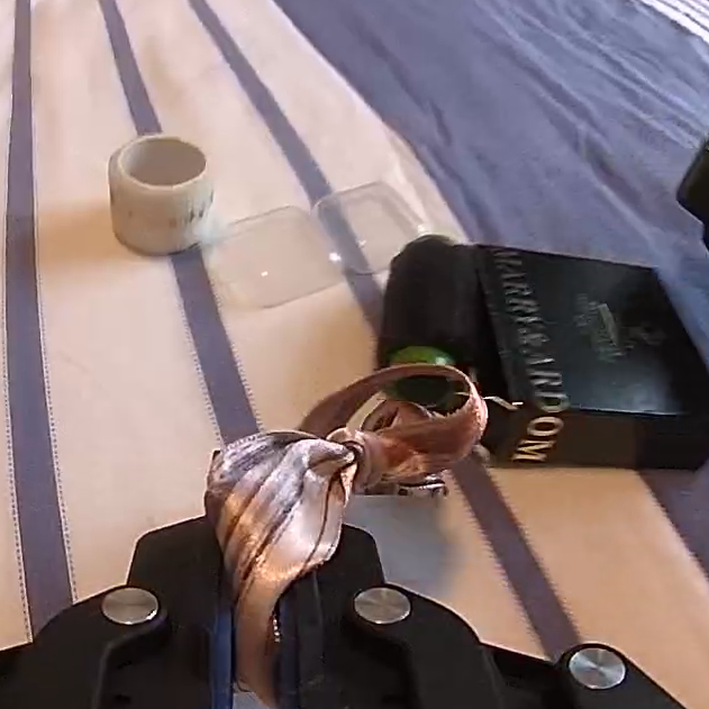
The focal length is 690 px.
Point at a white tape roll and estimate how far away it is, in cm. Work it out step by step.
Pixel: (162, 209)
Opposite edges: (109, 194), (212, 194)
Span in the image = 212 − 109 = 103 px
Actual span ≈ 3.2 cm
Depth = focal length × actual span ÷ span in the image = 690 × 3.2 ÷ 103 = 21.4 cm
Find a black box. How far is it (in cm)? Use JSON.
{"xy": [583, 361], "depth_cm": 16.9}
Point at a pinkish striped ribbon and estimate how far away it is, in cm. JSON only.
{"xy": [291, 484], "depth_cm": 9.7}
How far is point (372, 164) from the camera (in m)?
0.266
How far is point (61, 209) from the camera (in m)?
0.232
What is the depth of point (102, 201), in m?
0.237
